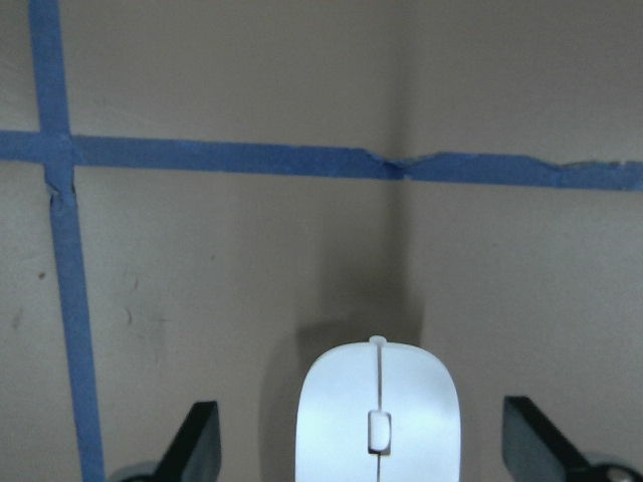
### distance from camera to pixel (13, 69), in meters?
0.149 m.

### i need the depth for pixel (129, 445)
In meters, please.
0.187 m.

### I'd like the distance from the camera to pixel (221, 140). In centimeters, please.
15.4 cm.

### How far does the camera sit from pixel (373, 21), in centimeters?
14.3 cm.

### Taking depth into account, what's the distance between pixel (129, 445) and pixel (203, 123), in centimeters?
13.2 cm.

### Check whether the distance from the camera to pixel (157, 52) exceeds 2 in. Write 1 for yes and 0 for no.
1

